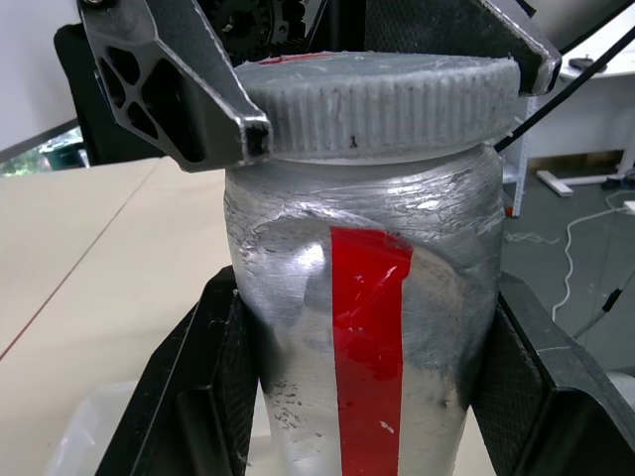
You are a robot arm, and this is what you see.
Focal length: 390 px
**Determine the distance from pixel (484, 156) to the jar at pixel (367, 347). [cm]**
About 3.6 centimetres.

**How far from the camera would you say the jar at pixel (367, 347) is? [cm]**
About 6.4 centimetres.

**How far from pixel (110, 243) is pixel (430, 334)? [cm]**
About 40.1 centimetres.

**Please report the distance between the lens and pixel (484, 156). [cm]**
About 6.0 centimetres.

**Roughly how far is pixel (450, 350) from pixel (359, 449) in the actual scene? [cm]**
About 2.8 centimetres.

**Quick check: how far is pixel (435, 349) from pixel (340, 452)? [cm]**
About 3.1 centimetres.

